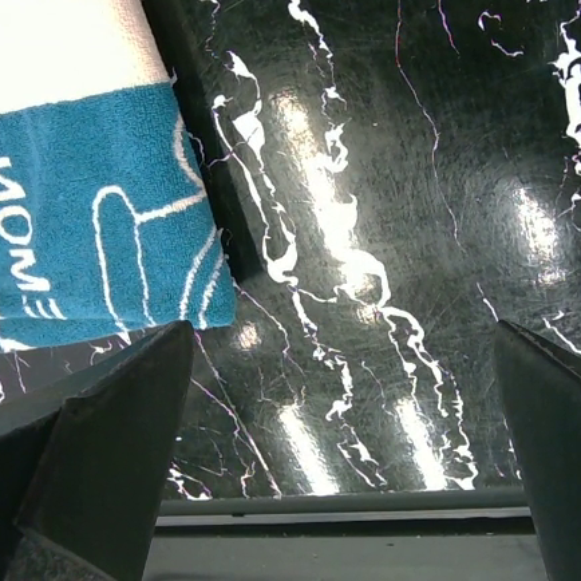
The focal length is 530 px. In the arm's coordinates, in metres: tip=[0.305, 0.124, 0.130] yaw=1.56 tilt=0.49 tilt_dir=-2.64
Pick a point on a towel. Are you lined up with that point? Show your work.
Towel: pixel (60, 198)
Going straight down, the gripper lands at: (406, 199)
Gap right in the picture ≈ -0.175 m
Gap up in the picture ≈ -0.002 m
Picture right, in the arm's axes = (cos(yaw), sin(yaw)) = (cos(1.56), sin(1.56)) = (0.011, 1.000)
Picture up, in the arm's axes = (-sin(yaw), cos(yaw)) = (-1.000, 0.011)
Move = gap right · picture right + gap up · picture up = -0.175 · (0.011, 1.000) + (-0.002) · (-1.000, 0.011) = (0.000, -0.175) m
Target = tip + move = (0.305, 0.124) + (0.000, -0.175) = (0.305, -0.051) m
Distance to move = √(0.000² + (-0.175)²) = 0.175 m
Lined up (within 0.02 m)? 0.175 ≥ 0.02, so no
